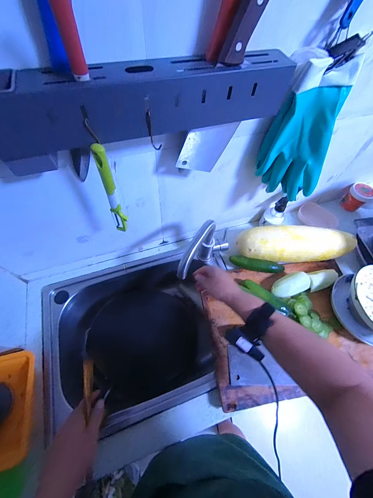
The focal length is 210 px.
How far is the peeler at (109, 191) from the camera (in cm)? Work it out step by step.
Opposite edges: (95, 143), (125, 231)
Real span ≈ 15.6 cm
Apparent span = sqrt((125 - 95)^2 + (231 - 143)^2) = 93 px
Depth = focal length * real span / apparent span = 210 * 15.6 / 93 = 35.2 cm
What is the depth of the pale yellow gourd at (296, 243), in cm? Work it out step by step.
Opposite edges: (236, 243), (357, 243)
Real span ≈ 35.3 cm
Apparent span = 357 - 236 = 121 px
Depth = focal length * real span / apparent span = 210 * 35.3 / 121 = 61.3 cm
